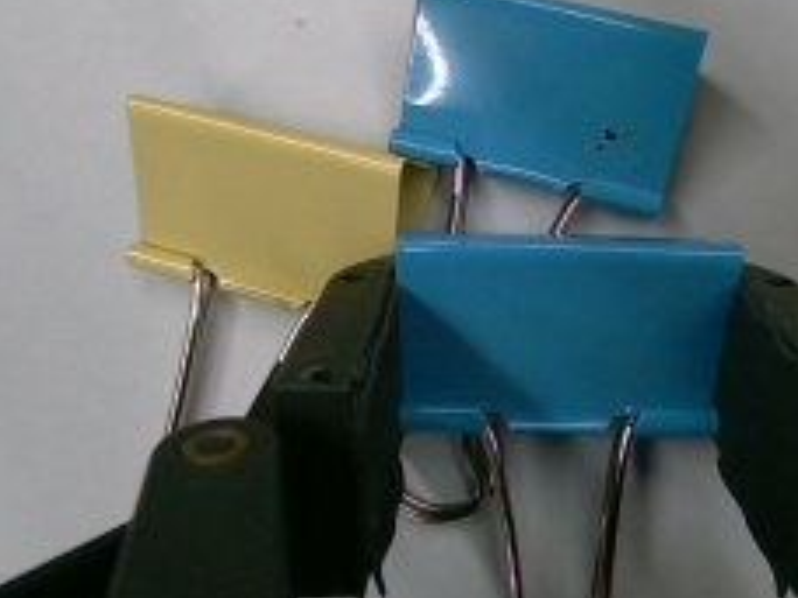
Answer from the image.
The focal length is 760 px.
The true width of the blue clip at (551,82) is 0.025 m.
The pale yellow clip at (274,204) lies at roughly 0.106 m from the camera.
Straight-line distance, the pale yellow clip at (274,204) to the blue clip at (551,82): 0.042 m.
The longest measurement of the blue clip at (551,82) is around 0.039 m.
